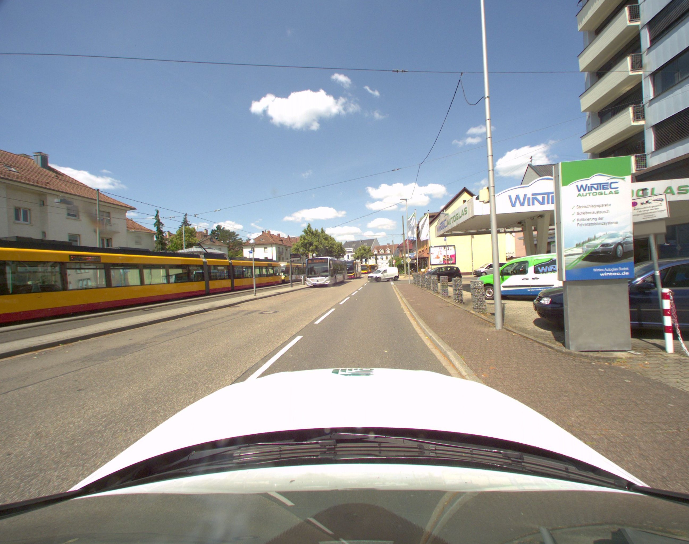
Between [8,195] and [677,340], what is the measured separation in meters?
39.5

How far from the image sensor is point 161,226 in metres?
48.6

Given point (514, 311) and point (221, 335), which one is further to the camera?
point (514, 311)

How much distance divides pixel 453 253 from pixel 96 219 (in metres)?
41.8

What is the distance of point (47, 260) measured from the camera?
1070 cm

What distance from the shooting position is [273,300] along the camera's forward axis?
46.2 feet

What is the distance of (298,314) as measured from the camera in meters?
9.05

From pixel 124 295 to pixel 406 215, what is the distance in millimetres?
22003

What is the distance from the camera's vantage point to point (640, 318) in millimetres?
4426

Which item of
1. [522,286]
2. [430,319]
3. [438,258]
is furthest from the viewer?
[438,258]

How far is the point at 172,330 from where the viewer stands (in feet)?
23.6

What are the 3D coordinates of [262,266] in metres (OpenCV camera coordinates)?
(-9.95, -0.51, 29.42)

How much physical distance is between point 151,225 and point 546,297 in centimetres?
5959

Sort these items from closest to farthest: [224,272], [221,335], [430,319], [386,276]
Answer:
[221,335] < [430,319] < [224,272] < [386,276]

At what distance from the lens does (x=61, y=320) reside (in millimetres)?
10032

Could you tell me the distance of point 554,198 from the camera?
4249 mm

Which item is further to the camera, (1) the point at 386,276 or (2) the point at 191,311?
(1) the point at 386,276

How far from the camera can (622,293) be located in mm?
4690

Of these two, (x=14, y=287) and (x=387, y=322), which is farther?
(x=14, y=287)

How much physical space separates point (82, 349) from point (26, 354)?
0.91 metres

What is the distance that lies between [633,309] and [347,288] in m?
18.4

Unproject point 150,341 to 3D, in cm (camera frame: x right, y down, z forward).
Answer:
(-470, 165, 608)

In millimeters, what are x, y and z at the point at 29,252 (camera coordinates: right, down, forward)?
(-12675, -712, 10231)
